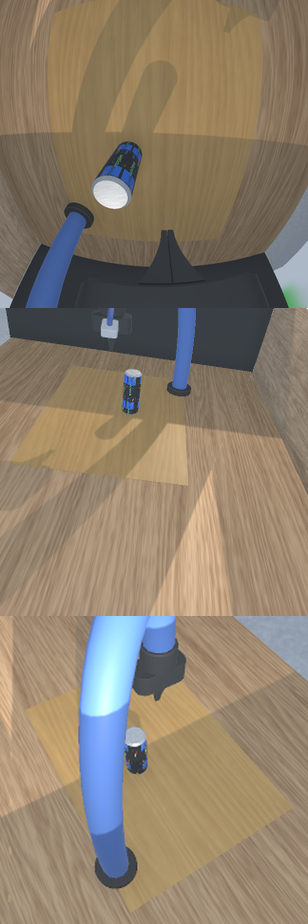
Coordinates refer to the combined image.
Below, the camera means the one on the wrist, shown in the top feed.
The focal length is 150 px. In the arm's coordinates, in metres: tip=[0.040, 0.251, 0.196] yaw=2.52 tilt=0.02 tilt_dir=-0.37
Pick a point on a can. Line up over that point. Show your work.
Can: pixel (118, 176)
Where the gripper would land: (163, 147)
Gap right in the picture ≈ -0.056 m
Gap up in the picture ≈ 0.011 m, ignoring height (the point only appears below the landing spot because of the viewpoint)
Picture right, in the arm's axes = (cos(yaw), sin(yaw)) = (cos(2.52), sin(2.52)) = (-0.813, 0.582)
Picture up, in the arm's axes = (-sin(yaw), cos(yaw)) = (-0.582, -0.813)
Move = gap right · picture right + gap up · picture up = -0.056 · (-0.813, 0.582) + 0.011 · (-0.582, -0.813) = (0.039, -0.042) m
Goal = tip + move = (0.040, 0.251) + (0.039, -0.042) = (0.079, 0.209) m
Distance to move = √(0.039² + (-0.042)²) = 0.057 m
Already lined up (within 0.02 m)? 0.057 ≥ 0.02, so no
